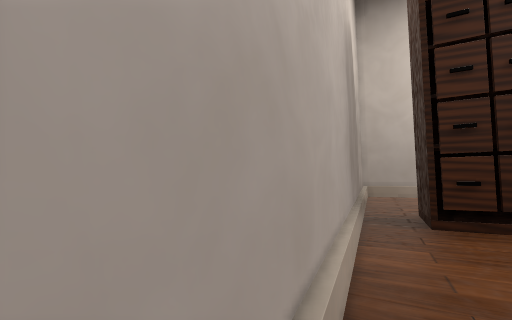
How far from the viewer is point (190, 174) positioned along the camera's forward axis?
0.670ft

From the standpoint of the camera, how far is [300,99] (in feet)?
1.755

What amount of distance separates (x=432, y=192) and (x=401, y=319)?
1.131 metres

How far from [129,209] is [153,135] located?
53mm

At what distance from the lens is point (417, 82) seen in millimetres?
1705

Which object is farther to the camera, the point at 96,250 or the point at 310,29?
the point at 310,29

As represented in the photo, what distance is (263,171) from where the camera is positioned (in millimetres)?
339

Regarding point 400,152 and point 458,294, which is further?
point 400,152

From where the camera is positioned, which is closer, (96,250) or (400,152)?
(96,250)

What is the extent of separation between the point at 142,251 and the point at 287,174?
1.000ft

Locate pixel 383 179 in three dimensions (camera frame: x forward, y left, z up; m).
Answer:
(3.164, -1.664, -0.255)

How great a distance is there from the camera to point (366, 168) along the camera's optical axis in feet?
10.682

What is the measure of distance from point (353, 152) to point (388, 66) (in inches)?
77.93

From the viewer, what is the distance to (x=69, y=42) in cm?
12.6

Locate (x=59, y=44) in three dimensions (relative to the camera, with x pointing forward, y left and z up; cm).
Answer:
(12.2, 9.9, 5.8)

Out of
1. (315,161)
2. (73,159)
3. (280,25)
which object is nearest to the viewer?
(73,159)

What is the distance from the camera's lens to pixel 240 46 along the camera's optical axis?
29.4cm

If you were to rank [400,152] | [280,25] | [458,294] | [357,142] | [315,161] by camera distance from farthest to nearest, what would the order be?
[400,152], [357,142], [458,294], [315,161], [280,25]

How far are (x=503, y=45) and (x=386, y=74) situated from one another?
76.19 inches

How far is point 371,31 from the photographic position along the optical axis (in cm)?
326.8

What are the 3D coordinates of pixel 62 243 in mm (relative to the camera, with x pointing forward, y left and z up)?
(119, 95, -41)

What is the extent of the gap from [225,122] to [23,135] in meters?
0.168

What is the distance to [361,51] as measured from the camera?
3.317 meters
